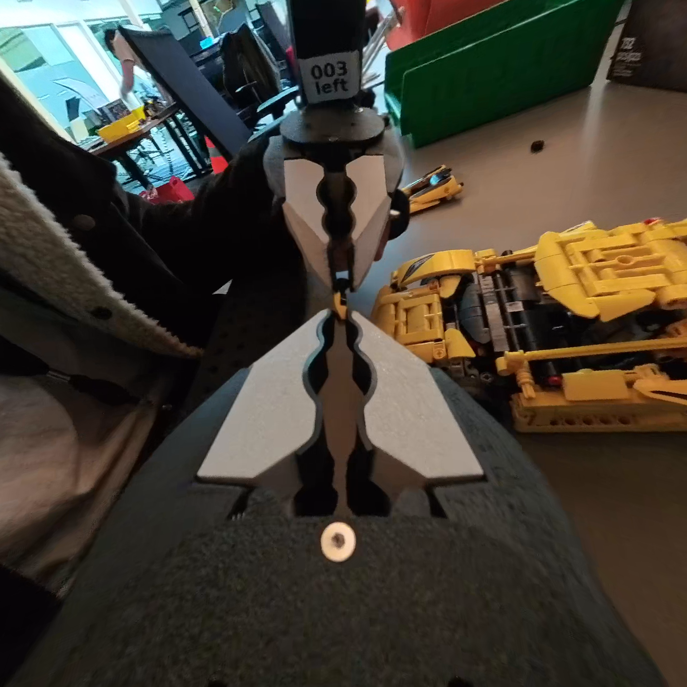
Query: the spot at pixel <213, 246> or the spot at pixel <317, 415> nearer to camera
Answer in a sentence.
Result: Of the spot at pixel <213, 246> and the spot at pixel <317, 415>, the shallower in depth is the spot at pixel <317, 415>.
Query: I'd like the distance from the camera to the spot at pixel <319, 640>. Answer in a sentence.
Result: From where the picture was taken, the spot at pixel <319, 640> is about 0.040 metres away.
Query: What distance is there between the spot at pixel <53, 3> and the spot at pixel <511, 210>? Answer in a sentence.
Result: Between the spot at pixel <53, 3> and the spot at pixel <511, 210>, the distance is 7.642 metres.
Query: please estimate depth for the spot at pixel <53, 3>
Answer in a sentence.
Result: Measured from the camera, the spot at pixel <53, 3> is 4.224 metres away.
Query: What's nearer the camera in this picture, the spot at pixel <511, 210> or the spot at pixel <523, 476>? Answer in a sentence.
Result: Between the spot at pixel <511, 210> and the spot at pixel <523, 476>, the one that comes first in depth is the spot at pixel <523, 476>.
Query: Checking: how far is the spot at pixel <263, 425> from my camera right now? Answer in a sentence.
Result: The z-distance from the camera to the spot at pixel <263, 425> is 0.076 metres.
